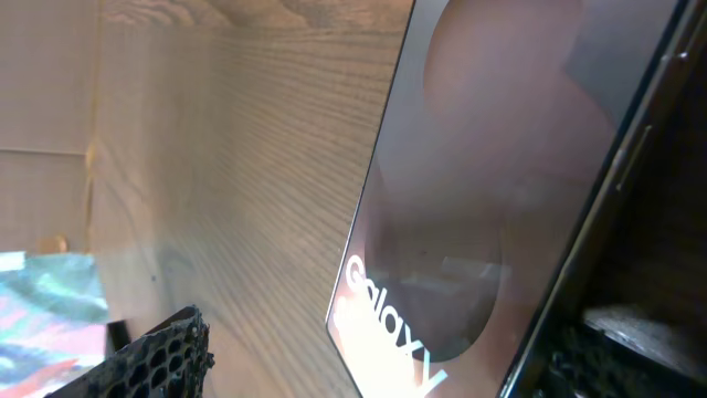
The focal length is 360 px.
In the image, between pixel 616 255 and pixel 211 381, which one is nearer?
pixel 616 255

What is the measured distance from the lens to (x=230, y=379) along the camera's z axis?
0.763 feet

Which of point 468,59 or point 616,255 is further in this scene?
point 468,59

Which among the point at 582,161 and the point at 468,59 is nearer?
the point at 582,161

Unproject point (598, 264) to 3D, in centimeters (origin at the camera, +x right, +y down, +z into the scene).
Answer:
(5.8, 1.6, 8.2)

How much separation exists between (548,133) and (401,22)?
69 mm

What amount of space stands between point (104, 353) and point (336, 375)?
474 mm

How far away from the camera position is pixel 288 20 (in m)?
0.180

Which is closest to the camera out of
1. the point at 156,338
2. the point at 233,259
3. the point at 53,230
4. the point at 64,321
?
the point at 156,338

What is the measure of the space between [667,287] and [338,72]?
127 mm

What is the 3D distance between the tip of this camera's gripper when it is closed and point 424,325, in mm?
29

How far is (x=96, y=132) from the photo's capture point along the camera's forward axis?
0.663 meters

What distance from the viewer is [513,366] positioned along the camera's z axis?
0.293 ft

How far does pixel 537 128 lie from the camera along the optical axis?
8.6 centimetres

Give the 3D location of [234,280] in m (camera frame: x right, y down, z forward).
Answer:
(-0.073, 0.052, 0.226)

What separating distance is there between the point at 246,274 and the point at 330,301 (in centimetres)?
7.9

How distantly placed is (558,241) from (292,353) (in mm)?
140

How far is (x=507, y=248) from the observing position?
91 mm

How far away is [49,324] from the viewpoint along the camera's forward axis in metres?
0.767

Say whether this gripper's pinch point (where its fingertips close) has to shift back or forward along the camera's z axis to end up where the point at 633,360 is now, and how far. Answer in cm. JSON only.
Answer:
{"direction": "back", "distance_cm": 3.5}

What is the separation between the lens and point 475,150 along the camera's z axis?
10.0cm

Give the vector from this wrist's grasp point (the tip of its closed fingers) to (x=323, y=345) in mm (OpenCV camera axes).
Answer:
(-12, 31, 65)

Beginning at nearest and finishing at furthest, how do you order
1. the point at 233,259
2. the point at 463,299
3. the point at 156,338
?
1. the point at 156,338
2. the point at 463,299
3. the point at 233,259

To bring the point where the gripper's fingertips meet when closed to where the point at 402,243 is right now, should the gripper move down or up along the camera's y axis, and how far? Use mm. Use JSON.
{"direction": "up", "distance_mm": 19}

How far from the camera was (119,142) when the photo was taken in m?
0.504

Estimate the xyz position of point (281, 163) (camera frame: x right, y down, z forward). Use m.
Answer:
(-0.036, -0.018, 0.185)

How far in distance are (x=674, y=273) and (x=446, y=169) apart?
0.056 metres
